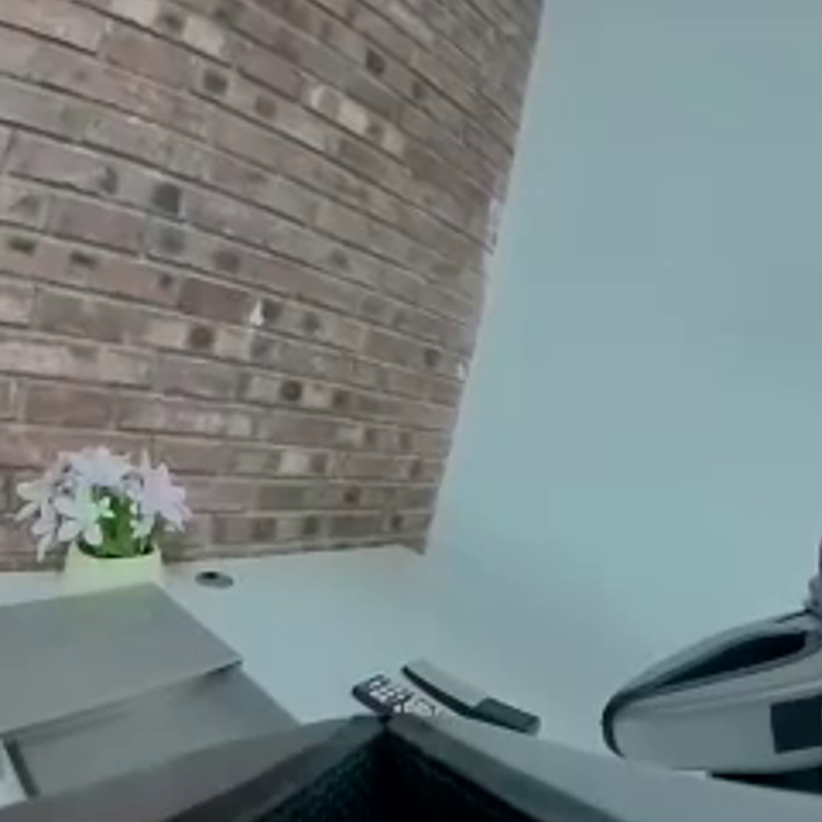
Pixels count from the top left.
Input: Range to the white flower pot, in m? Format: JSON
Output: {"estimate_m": 0.555}
